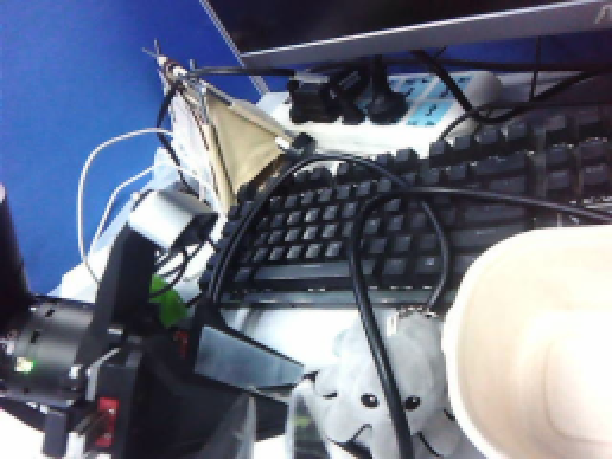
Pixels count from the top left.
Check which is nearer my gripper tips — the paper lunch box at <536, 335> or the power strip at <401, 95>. paper lunch box
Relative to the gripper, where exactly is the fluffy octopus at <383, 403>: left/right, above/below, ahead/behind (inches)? right by 1.7 / down by 4.2 / forward by 3.1
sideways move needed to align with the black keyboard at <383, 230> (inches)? right by 2.3
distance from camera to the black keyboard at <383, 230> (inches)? 12.8
